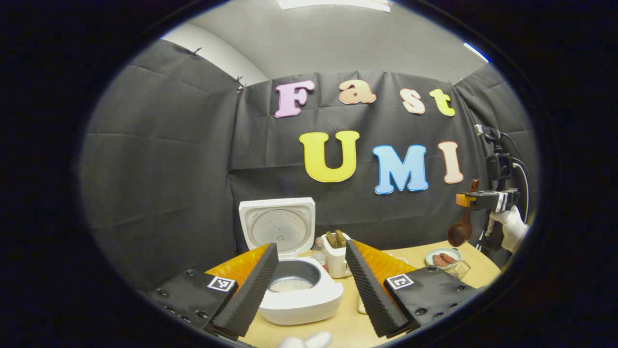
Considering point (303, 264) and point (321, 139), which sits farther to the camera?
point (321, 139)

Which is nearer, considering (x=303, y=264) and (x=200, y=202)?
(x=303, y=264)

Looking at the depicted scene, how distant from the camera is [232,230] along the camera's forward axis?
3.046 feet

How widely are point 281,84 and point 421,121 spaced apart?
1078 mm

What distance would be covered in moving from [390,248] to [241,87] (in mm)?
1815

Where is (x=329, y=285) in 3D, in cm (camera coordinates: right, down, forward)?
(5.5, 34.7, 32.4)

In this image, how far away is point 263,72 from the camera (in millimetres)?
2065

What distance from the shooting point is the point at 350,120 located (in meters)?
0.889

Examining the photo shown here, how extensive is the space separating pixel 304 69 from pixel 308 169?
227.2 cm

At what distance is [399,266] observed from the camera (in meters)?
0.081

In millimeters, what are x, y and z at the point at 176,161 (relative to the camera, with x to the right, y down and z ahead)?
(-708, -87, 595)

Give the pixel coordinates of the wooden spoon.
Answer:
[458,231]

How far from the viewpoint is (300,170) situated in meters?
0.922

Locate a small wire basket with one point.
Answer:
(459, 268)

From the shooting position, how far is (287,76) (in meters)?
1.003

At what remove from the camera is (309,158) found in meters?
0.912

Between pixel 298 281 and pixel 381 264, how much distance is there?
0.580 meters

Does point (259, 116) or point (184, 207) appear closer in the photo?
point (184, 207)

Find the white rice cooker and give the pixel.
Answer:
(301, 302)

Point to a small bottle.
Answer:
[318,245]

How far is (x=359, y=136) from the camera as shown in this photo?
879 millimetres

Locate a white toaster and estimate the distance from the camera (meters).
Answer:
(336, 261), 0.540 meters
